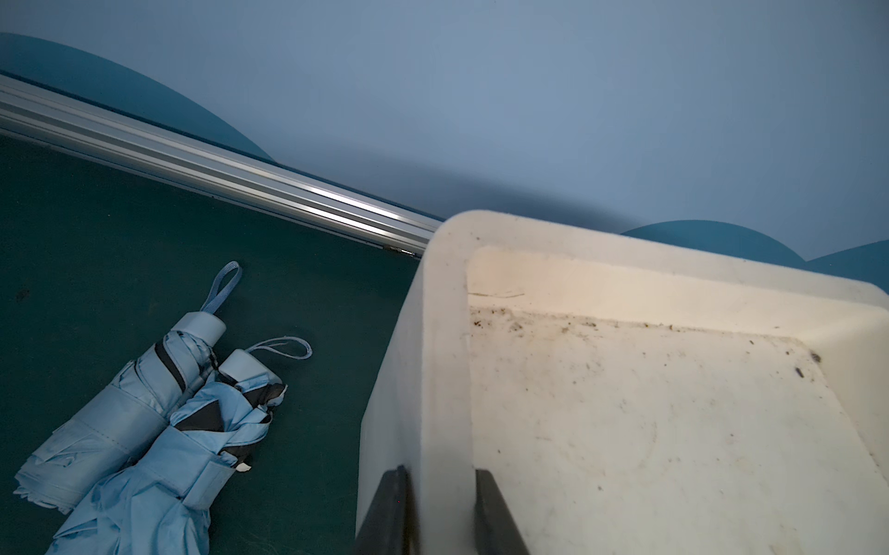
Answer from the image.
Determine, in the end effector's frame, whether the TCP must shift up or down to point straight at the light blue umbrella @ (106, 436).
Down
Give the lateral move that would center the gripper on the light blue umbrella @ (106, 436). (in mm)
Left by 244 mm
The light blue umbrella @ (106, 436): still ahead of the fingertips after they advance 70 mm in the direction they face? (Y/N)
Y
